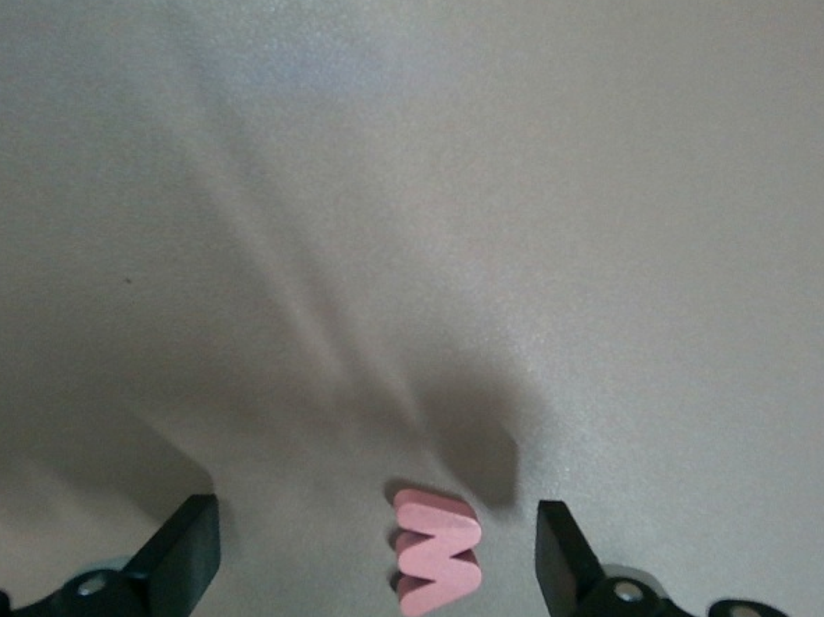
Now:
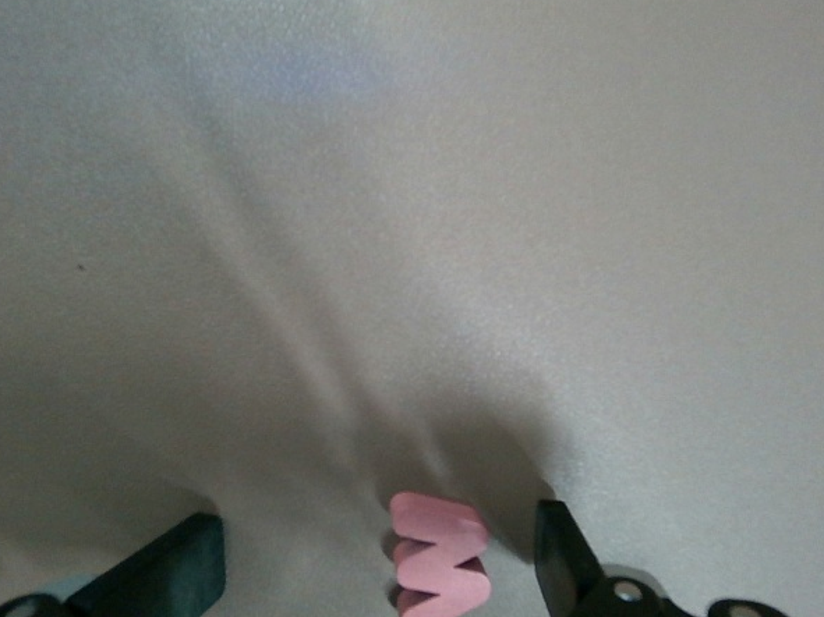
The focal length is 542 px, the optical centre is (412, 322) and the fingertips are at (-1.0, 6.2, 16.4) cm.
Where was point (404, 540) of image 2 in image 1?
[405, 531]
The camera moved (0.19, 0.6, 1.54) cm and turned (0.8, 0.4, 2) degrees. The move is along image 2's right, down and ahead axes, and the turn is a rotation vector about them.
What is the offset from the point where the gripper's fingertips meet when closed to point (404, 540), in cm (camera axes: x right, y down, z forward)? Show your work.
Match in image 1: (405, 531)
Lens distortion: small
Without the rotation = (405, 531) rotated by (-0.8, -0.4, -2) degrees = (409, 540)
Shift in x = 409 - 404 = 5 px, too small to triangulate
Depth ≈ 13.9 cm
Right of the camera = (x - centre x) * depth / focal length = (404 - 412) * 13.9 / 542 = -0.2 cm
Down from the camera = (y - centre y) * depth / focal length = (540 - 322) * 13.9 / 542 = 5.6 cm
From the fingertips = (right, down, depth) - fingertips = (-0.2, 5.6, 13.9) - (-1.0, 6.2, 16.4) = (0.8, -0.6, -2.5) cm
Between the fingers? yes
